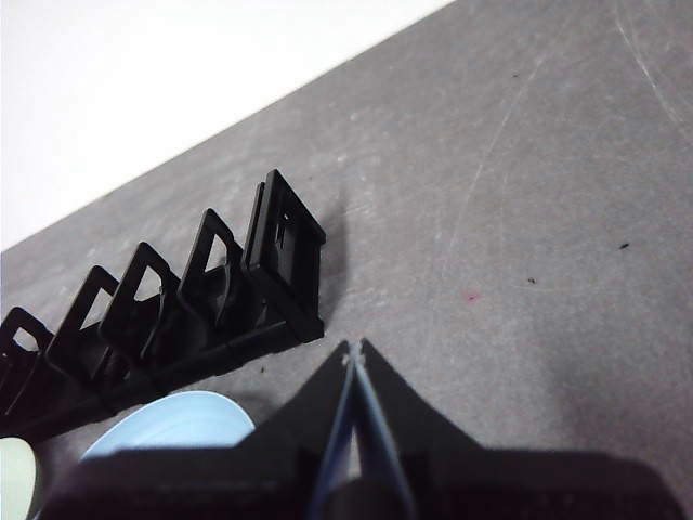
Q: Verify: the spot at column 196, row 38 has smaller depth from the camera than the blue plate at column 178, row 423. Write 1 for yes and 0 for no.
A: 0
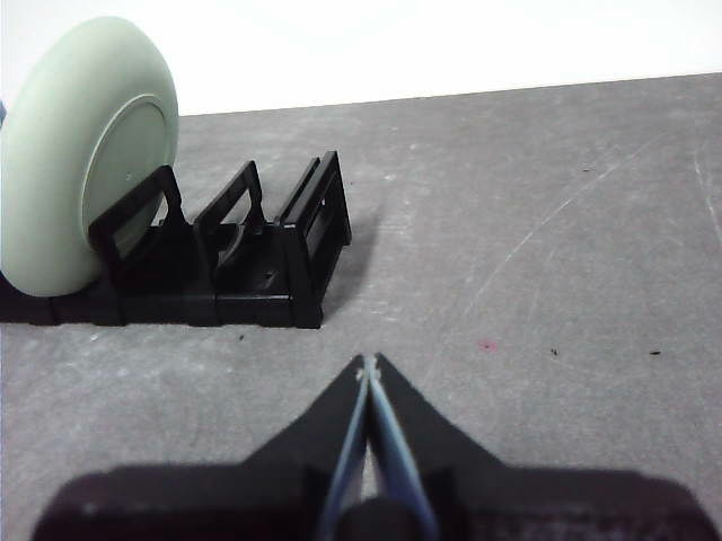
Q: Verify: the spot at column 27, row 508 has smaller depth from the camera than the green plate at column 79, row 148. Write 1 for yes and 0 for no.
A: 1
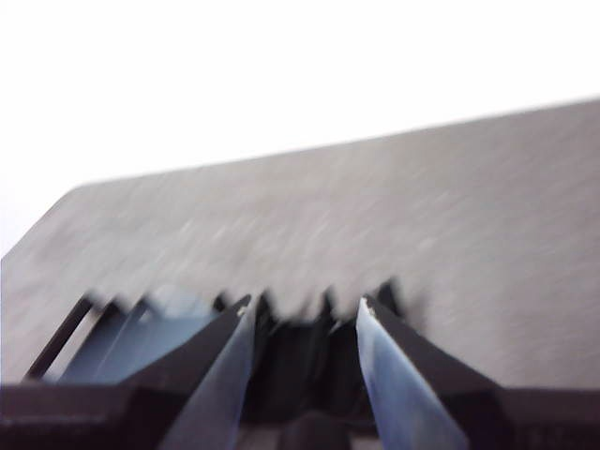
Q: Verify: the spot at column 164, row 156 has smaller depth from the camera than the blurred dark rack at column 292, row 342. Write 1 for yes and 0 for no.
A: 0
